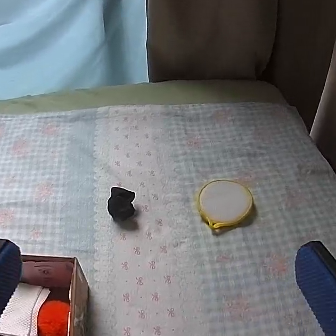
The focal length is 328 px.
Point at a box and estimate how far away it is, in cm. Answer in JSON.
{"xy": [78, 319], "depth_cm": 41.7}
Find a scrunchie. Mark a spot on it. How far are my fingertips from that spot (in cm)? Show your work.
Where the fingertips would meet: pixel (157, 242), depth ≈ 12.9 cm
Scrunchie: pixel (122, 203), depth ≈ 61.8 cm
Forward = object depth − fingertip depth = 61.8 − 12.9 = 48.9 cm
Right of the fingertips ≈ -6.2 cm
Down from the fingertips ≈ 6.2 cm
Total distance = √(forward² + right² + down²) = √(48.9² + (-6.2)² + 6.2²) = 49.7 cm
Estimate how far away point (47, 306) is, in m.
0.443
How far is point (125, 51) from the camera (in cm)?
114.4
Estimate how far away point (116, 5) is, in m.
1.026
